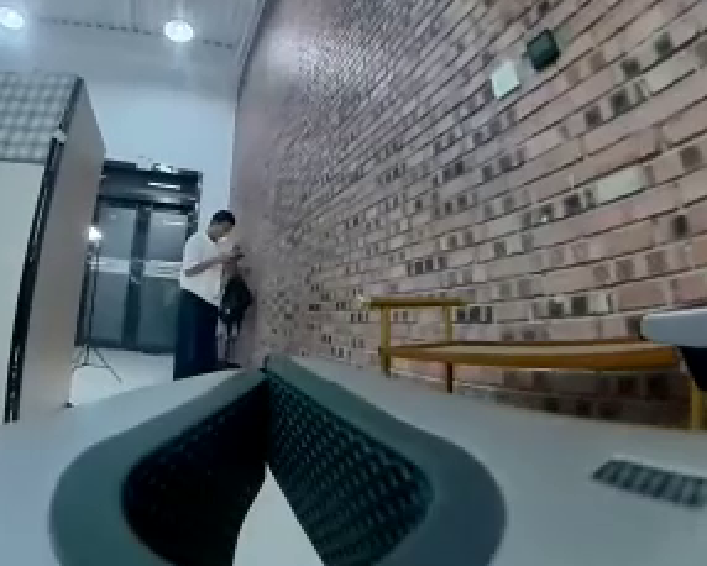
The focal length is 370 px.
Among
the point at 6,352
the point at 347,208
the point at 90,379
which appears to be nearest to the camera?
the point at 6,352

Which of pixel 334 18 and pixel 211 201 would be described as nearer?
pixel 334 18

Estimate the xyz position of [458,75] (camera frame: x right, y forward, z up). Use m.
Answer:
(0.405, 1.203, 0.708)

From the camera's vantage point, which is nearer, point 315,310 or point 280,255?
point 315,310

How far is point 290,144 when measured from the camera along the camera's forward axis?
2.955m

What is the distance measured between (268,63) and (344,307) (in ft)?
11.483

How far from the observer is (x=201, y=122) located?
5.792 m

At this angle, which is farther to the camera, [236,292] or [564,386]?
[236,292]

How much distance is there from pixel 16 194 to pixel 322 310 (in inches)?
67.87

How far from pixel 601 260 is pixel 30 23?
8.558m

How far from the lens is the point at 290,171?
2919mm

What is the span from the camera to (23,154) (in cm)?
115.0

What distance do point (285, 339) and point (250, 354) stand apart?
110.5 cm

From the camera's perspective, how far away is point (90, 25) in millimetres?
4540

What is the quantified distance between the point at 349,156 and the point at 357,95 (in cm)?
35.3

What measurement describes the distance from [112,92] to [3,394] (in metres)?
6.130

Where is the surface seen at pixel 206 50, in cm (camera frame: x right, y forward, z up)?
(-272.1, 581.9, 442.6)

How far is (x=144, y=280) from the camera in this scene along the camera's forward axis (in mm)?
5411

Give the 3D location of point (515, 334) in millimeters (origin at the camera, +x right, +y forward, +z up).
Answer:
(447, 1067, -153)

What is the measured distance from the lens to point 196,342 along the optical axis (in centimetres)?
245.2

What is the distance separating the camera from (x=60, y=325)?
1614 millimetres

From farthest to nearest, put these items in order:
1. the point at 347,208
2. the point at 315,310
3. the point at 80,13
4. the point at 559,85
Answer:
the point at 80,13 > the point at 315,310 > the point at 347,208 > the point at 559,85

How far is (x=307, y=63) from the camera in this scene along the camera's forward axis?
263.6 cm
